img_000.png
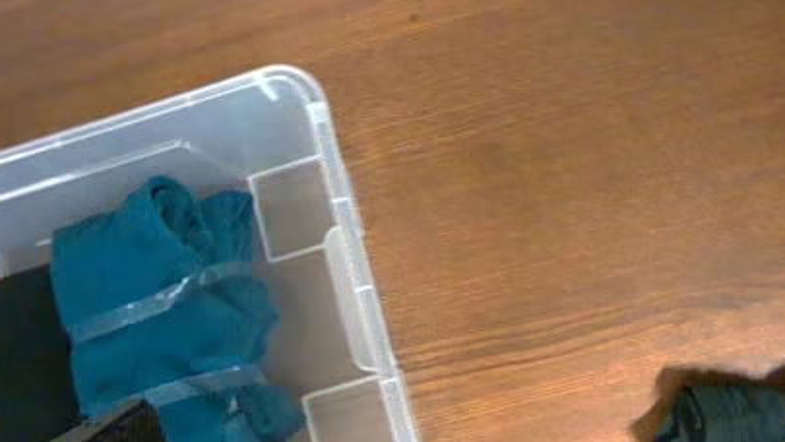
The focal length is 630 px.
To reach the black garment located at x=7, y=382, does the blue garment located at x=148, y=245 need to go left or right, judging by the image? left
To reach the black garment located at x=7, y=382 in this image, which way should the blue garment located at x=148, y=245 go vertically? down
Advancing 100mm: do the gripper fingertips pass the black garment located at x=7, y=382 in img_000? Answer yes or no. no
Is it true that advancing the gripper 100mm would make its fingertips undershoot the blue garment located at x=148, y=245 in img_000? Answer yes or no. yes
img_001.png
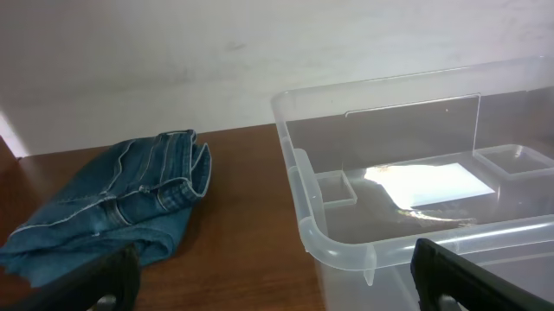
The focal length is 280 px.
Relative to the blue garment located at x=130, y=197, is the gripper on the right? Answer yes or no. yes
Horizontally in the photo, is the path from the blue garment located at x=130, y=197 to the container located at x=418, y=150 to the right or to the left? right
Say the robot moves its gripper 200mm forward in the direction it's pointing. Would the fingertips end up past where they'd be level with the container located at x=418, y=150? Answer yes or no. no
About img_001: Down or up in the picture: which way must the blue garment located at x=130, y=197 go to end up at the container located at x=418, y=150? up
